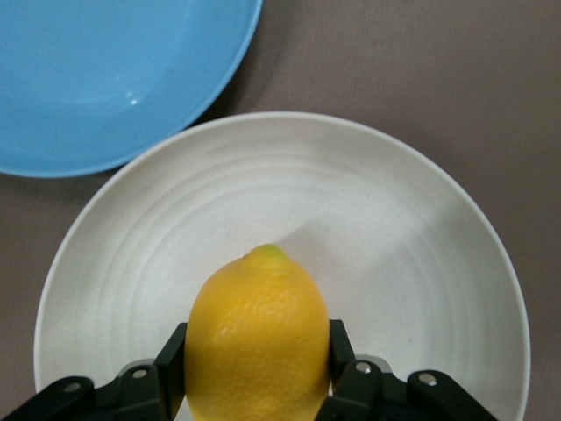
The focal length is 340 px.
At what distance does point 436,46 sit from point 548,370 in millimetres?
185

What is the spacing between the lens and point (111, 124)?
0.16 m

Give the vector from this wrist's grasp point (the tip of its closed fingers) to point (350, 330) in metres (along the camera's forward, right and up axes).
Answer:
(0.010, 0.045, -0.001)

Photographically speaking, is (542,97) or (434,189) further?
(542,97)

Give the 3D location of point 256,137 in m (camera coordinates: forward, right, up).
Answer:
(0.150, -0.012, 0.033)

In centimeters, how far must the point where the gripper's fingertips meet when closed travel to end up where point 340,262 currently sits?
5.3

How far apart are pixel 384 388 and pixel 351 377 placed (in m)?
0.01

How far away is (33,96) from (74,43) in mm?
34

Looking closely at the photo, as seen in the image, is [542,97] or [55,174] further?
[542,97]

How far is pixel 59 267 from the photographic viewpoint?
141mm

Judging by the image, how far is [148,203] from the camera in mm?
155

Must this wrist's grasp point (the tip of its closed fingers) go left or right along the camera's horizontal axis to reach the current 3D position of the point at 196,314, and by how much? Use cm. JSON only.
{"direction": "left", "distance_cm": 2.2}

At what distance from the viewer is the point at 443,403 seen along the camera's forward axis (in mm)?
93

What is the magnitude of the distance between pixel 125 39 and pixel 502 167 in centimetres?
20.6

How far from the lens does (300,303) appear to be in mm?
128

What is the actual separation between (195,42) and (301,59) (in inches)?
2.08

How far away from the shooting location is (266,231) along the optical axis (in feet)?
0.56

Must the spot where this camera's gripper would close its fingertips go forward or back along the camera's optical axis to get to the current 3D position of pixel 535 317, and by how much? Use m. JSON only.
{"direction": "forward", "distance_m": 0.020}

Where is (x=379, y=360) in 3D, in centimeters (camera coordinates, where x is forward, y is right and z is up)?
(17.5, 5.0, -7.7)

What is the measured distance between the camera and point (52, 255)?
178 mm

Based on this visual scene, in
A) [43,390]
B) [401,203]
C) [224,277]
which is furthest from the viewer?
[401,203]

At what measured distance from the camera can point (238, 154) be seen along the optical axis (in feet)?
0.51

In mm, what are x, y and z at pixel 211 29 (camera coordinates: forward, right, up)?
(160, -34, 86)

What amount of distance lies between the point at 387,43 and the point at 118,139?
143mm

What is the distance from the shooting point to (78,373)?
15.4 cm

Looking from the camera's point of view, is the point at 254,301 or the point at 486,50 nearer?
the point at 254,301

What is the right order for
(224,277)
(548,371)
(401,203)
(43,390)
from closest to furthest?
1. (43,390)
2. (224,277)
3. (401,203)
4. (548,371)
